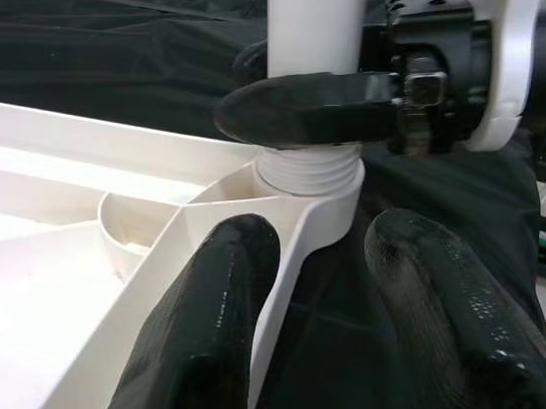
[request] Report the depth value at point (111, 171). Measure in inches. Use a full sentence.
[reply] The range from the camera to point (111, 171) is 8.4 in.
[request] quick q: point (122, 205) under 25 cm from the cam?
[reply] yes
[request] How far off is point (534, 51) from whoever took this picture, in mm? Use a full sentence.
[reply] The depth of point (534, 51) is 129 mm.
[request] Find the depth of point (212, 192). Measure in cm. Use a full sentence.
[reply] From where the picture was taken, point (212, 192) is about 18.3 cm away.
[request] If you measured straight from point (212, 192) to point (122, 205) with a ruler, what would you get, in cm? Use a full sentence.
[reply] As the crow flies, point (212, 192) to point (122, 205) is 4.4 cm.
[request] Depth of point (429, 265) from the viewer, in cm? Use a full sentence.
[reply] Seen from the camera, point (429, 265) lies at a depth of 6.8 cm.
